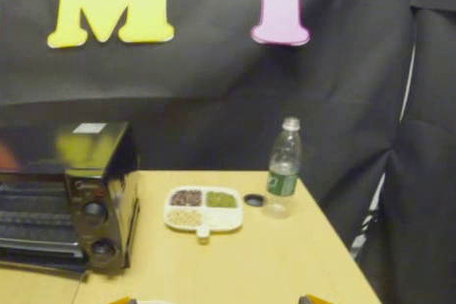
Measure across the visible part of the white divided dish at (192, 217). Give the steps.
Actual size: about 15.5 cm
Edges: (163, 211), (242, 215)
Size in the image = sqrt((242 - 163)^2 + (215 - 211)^2) = 79 px
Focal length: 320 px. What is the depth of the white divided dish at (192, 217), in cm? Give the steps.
Depth = focal length * actual size / size in the image = 320 * 15.5 / 79 = 62.8 cm
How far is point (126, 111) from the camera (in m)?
0.802
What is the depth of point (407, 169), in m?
0.851
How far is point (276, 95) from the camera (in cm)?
82.4
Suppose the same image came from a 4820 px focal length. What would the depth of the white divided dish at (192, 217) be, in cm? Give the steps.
Depth = focal length * actual size / size in the image = 4820 * 15.5 / 79 = 945.7 cm
